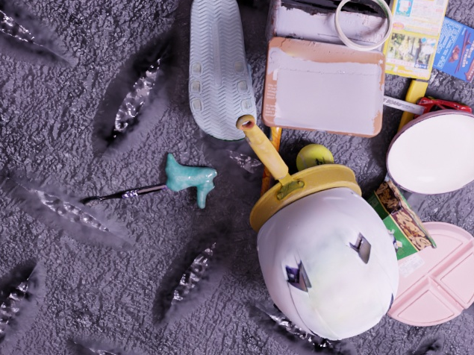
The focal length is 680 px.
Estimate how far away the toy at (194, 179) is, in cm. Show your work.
Endpoints: (164, 169), (214, 186)
Real size ≈ 9.1 cm
Size in pixels = √((214 − 164)² + (186 − 169)²) = 53 px
Distance from the camera = focal length × real size / size in pixels = 680 × 9.1 / 53 = 116.8 cm
